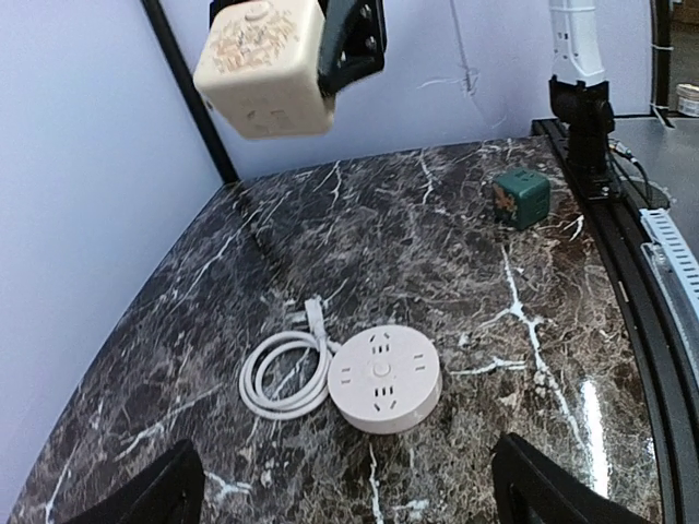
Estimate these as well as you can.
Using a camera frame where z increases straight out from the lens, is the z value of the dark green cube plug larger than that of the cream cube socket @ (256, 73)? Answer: yes
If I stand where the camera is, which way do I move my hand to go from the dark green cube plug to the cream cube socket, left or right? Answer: left
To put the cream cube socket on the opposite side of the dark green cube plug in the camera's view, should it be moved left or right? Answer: right
